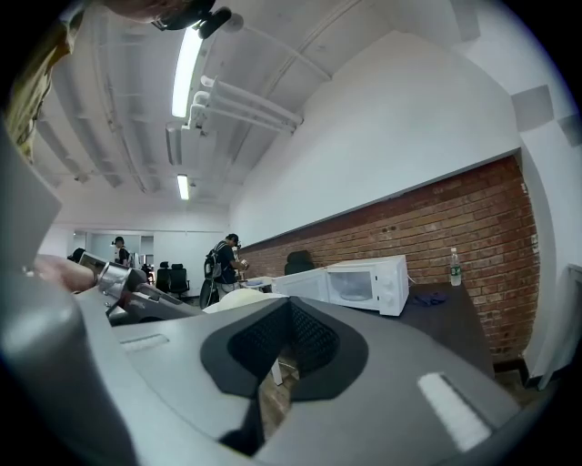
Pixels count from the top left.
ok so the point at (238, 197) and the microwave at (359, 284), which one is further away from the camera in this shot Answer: the point at (238, 197)
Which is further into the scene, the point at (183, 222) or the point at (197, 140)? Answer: the point at (183, 222)
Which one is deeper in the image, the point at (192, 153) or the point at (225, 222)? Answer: the point at (225, 222)
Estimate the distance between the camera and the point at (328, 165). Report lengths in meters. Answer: 1.27 metres
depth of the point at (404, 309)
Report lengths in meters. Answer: 0.52 metres
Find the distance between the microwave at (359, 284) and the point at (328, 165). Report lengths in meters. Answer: 1.12 metres
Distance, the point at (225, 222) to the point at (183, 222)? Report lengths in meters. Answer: 1.52 metres
